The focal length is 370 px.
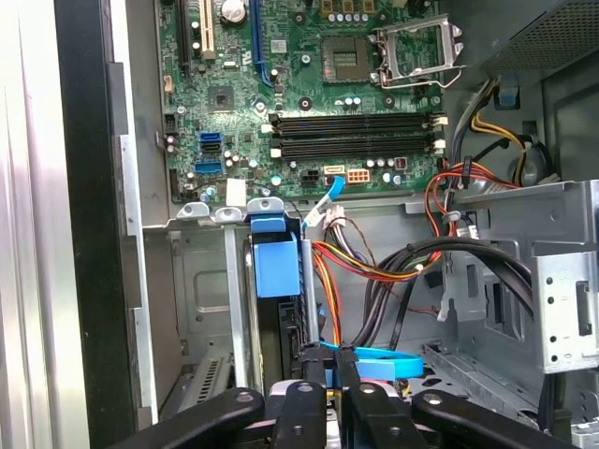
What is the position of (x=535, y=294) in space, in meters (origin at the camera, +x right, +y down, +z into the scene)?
(0.123, 0.034, 0.191)

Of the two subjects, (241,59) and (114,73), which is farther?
(241,59)

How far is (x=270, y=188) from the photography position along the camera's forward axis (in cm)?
31.9

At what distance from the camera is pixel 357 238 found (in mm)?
337

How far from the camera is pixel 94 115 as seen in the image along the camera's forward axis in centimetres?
15.5

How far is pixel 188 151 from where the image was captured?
0.313 m

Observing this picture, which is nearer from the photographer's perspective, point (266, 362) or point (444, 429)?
point (444, 429)

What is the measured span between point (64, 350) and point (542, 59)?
0.469 metres

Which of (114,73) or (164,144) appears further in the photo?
(164,144)

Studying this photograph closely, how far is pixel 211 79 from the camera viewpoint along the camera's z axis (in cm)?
31.5

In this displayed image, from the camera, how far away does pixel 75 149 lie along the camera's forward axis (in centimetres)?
15.4

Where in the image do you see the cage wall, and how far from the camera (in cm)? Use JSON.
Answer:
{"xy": [201, 282], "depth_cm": 32.7}

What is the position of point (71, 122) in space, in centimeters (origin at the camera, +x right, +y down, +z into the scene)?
(-9.6, -4.5, 15.4)

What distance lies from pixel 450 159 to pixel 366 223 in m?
0.097

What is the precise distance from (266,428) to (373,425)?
30mm

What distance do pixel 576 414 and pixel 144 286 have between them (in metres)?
0.242

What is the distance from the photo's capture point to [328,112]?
325mm

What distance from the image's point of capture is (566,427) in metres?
0.198
